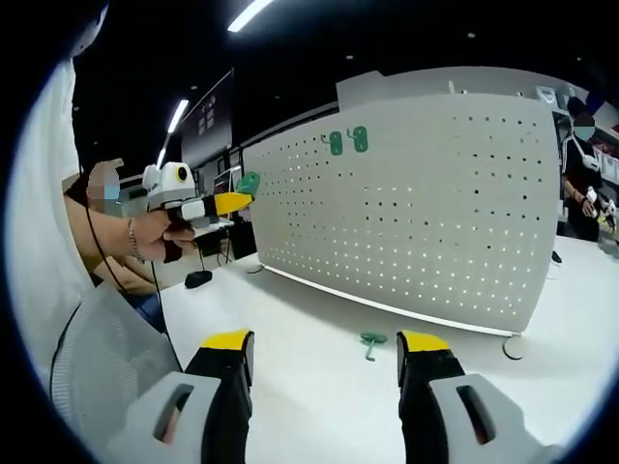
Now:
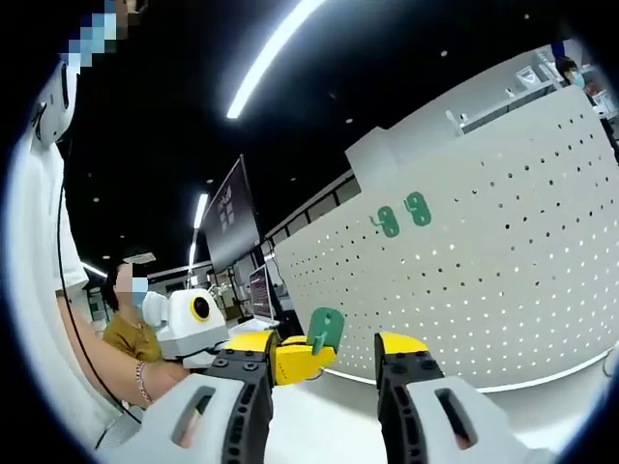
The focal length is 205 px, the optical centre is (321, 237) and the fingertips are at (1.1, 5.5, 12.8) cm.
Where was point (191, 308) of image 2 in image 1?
[176, 173]
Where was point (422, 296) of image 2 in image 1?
[357, 219]
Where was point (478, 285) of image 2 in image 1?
[408, 226]
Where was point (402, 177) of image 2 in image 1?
[359, 111]
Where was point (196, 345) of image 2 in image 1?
[176, 196]
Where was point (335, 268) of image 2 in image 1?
[288, 172]
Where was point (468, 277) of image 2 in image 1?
[400, 216]
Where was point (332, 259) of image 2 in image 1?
[287, 165]
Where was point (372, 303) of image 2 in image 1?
[313, 212]
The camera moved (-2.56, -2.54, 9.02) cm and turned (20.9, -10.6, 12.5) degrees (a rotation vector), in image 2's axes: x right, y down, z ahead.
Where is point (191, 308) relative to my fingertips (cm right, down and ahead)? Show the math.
Match in image 1: (176, 173)
Lens distortion: too large to triangulate
Estimated depth ≈ 16.0 cm
Right of the camera ≈ -12.6 cm
Down from the camera ≈ 6.9 cm
From the fingertips = (right, down, depth) - fingertips = (-12.6, 6.9, 16.0) - (1.1, 5.5, 12.8) = (-13.7, 1.4, 3.2) cm
Between the fingers? no
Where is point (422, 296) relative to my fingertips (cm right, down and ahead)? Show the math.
Match in image 1: (357, 219)
Lens distortion: too large to triangulate
Estimated depth ≈ 25.6 cm
Right of the camera ≈ 14.3 cm
Down from the camera ≈ 8.4 cm
From the fingertips = (right, down, depth) - fingertips = (14.3, 8.4, 25.6) - (1.1, 5.5, 12.8) = (13.2, 2.9, 12.8) cm
Between the fingers? no
